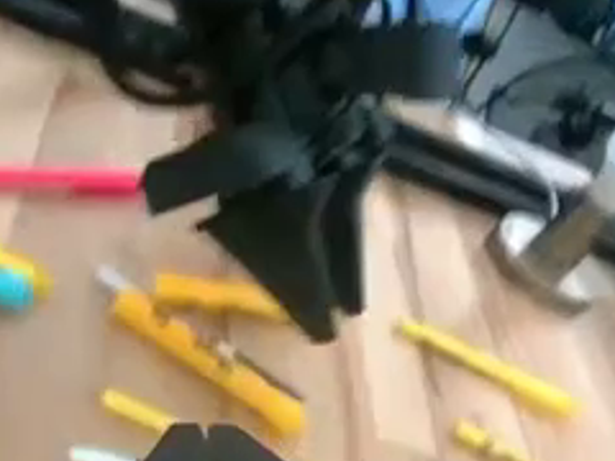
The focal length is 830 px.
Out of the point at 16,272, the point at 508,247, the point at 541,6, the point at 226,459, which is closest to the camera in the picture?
the point at 226,459

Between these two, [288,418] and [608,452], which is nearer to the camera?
[288,418]

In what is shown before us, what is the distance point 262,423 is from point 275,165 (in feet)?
0.601

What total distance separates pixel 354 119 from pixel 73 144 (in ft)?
0.777

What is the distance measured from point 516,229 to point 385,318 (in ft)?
0.671

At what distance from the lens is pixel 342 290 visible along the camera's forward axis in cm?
42.0

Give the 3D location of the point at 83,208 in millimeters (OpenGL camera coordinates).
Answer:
(-139, 14, -505)

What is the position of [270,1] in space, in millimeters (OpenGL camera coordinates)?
(-18, 95, -363)

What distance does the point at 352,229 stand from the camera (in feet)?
1.374

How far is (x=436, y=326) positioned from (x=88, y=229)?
0.254 metres

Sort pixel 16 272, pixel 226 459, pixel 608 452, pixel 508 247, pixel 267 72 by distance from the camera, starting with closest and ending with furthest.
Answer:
pixel 226 459 < pixel 267 72 < pixel 16 272 < pixel 608 452 < pixel 508 247

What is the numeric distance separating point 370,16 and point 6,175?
0.745 feet

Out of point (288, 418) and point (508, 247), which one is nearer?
point (288, 418)

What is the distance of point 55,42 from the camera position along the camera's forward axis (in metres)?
0.643

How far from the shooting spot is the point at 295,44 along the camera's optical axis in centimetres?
36.5

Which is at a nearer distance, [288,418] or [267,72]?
[267,72]

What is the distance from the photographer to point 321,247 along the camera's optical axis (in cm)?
36.8

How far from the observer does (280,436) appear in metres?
0.445

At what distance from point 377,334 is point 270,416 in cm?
13.7

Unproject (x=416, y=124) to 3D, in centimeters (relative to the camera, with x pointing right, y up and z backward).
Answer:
(9.3, 9.4, -80.6)

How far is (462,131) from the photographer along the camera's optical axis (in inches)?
33.81

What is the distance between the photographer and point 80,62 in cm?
63.7

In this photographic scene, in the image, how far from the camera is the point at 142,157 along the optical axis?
1.905 feet
